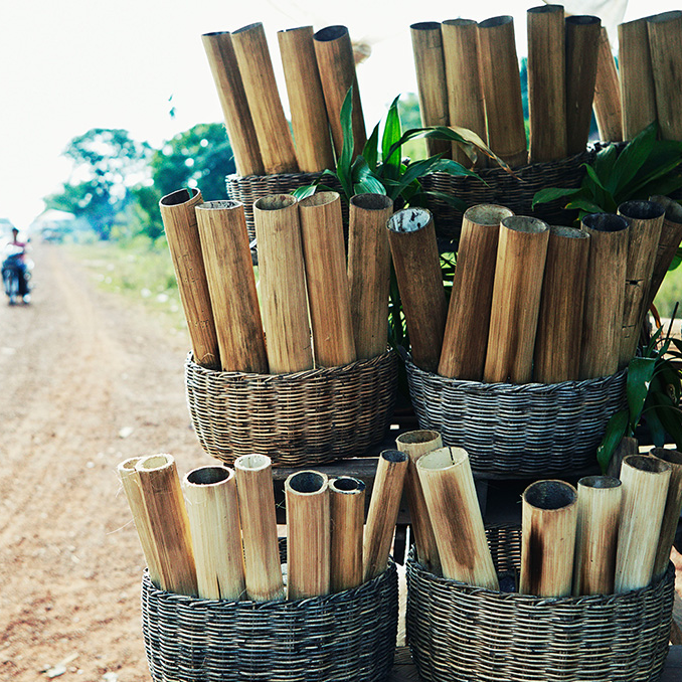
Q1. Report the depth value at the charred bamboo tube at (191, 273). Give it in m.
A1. 1.32

